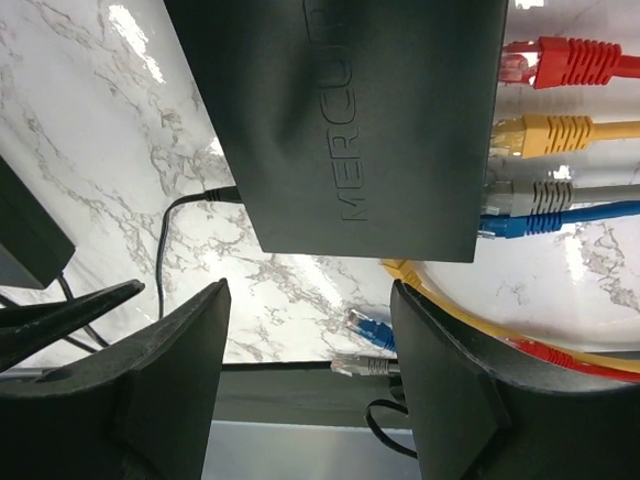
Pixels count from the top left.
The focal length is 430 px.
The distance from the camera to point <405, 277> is 22.7cm.
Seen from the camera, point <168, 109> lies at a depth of 19.1cm.
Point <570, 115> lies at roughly 15.6cm from the camera.
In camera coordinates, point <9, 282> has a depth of 27.6cm.
